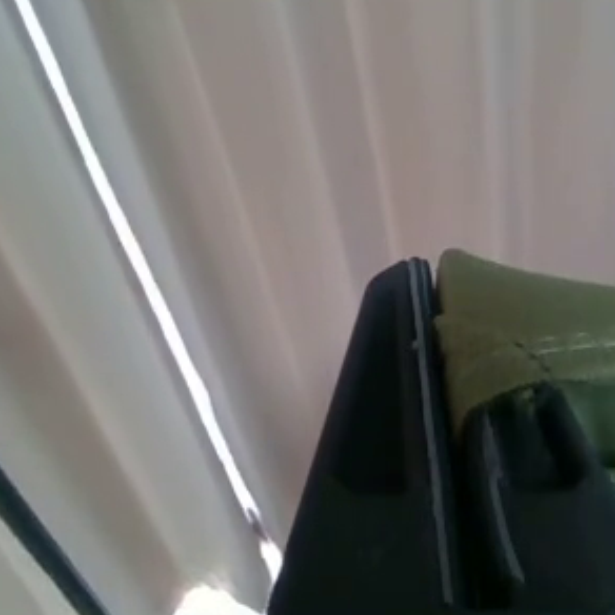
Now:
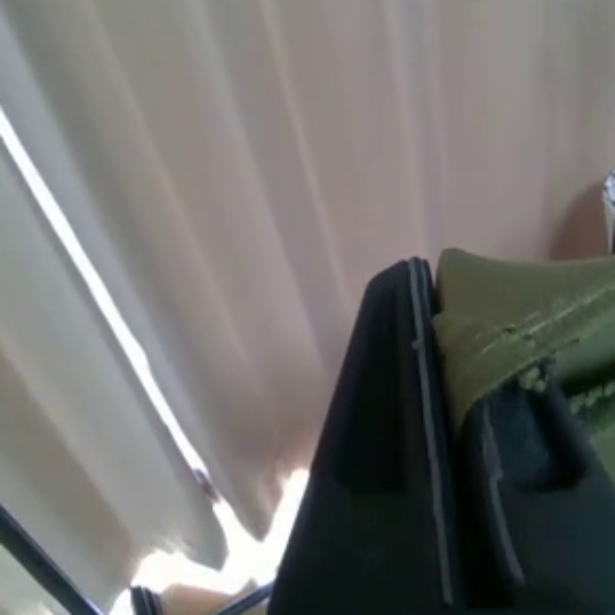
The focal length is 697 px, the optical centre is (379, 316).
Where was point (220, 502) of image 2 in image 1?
[268, 544]
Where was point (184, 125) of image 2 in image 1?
[268, 168]
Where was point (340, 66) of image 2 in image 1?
[429, 118]
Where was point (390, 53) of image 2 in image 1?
[482, 108]
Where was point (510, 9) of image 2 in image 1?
[612, 69]
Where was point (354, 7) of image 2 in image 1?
[450, 60]
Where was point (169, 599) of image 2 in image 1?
out of view
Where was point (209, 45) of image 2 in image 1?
[300, 91]
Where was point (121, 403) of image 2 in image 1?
[180, 436]
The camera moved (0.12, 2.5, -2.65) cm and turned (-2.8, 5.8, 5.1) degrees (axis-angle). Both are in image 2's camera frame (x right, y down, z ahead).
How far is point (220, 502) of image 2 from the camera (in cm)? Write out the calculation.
Match in image 1: (268, 544)
Lens distortion: small
With the camera's turn undone = (268, 544) rotated by (2.8, -5.8, -5.1) degrees = (216, 523)
Shift in y = 523 - 502 = 21 px
Pixels from centre = 523 - 316 = 207 px
Depth = (focal length * move down - pixels from centre * move ahead) / shift = (697 * 2.5 - 207 * (-2.65)) / 21 = (1742.5 - (-548.55)) / 21 = 2291.05 / 21 = 109.1 cm
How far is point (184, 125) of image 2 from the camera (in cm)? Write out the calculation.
Match in image 1: (268, 168)
Lens distortion: small
With the camera's turn undone = (268, 168) rotated by (2.8, -5.8, -5.1) degrees = (178, 142)
Shift in y = 142 - 125 = 17 px
Pixels from centre = 142 - 316 = -174 px
Depth = (focal length * move down - pixels from centre * move ahead) / shift = (697 * 2.5 - (-174) * (-2.65)) / 17 = (1742.5 - 461.1) / 17 = 1281.4 / 17 = 75.4 cm
